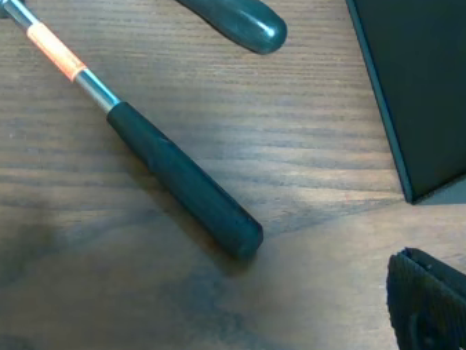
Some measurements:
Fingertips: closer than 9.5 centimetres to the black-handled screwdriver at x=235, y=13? no
